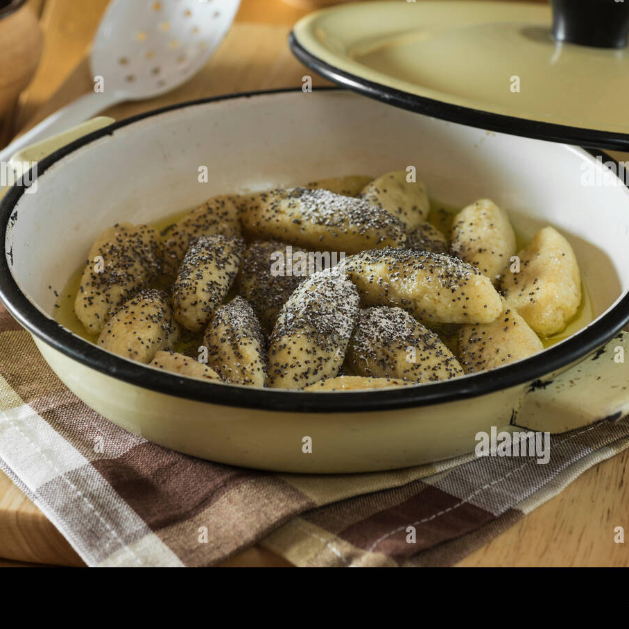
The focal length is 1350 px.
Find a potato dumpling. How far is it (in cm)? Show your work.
Location: (320, 220)
Edge pixels: (242, 211), (404, 232)
Size in pixels = sqrt((404 - 242)^2 + (232 - 211)^2) = 163 px
Actual size: about 6.7 cm
Depth = focal length * actual size / size in pixels = 1350 * 6.7 / 163 = 55.5 cm
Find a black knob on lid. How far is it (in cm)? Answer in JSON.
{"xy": [593, 11], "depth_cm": 56.4}
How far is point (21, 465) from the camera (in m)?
0.468
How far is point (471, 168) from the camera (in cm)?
61.1
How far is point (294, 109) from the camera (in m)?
0.619
